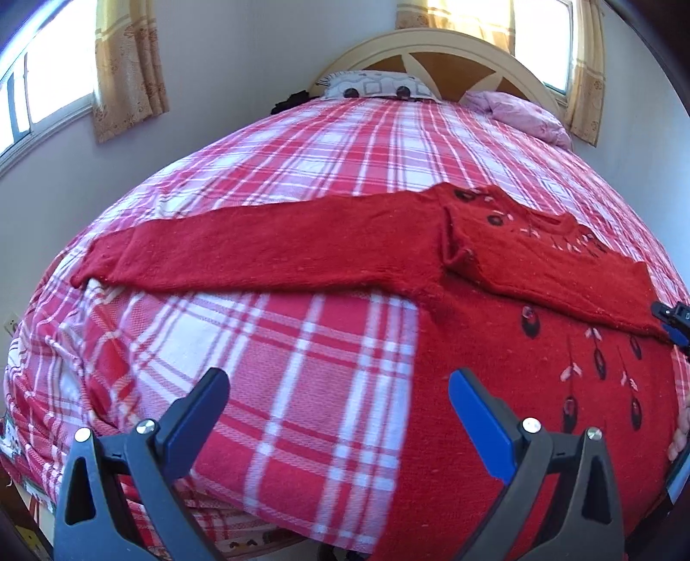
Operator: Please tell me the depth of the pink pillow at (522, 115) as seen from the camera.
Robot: 83.7 centimeters
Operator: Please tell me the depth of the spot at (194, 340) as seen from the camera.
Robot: 17.0 centimeters
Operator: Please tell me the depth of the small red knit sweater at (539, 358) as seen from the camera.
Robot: 14.4 centimeters
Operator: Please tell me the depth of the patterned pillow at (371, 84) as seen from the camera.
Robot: 99.7 centimeters
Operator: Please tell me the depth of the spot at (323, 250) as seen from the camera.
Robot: 22.2 centimeters
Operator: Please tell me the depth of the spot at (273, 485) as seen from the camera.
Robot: 11.0 centimeters
